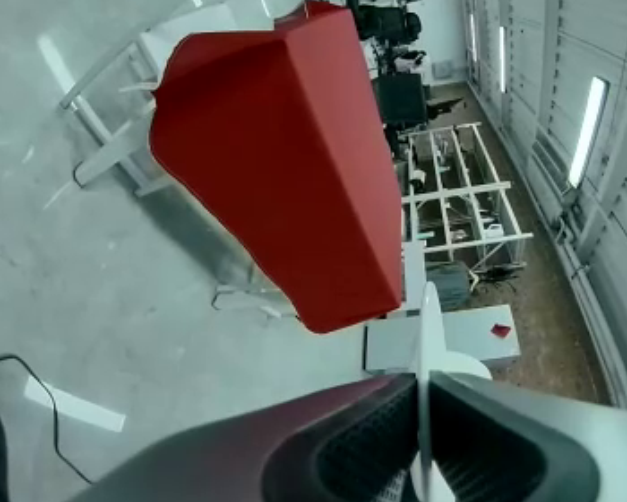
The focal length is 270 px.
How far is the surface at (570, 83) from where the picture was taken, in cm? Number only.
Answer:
173
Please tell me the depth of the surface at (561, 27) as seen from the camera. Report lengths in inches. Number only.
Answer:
62
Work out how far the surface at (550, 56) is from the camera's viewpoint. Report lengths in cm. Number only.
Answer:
183
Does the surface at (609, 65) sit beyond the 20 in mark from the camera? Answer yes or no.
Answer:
Yes
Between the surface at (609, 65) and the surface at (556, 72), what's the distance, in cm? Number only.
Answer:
95
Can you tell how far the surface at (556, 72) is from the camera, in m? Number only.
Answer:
1.90
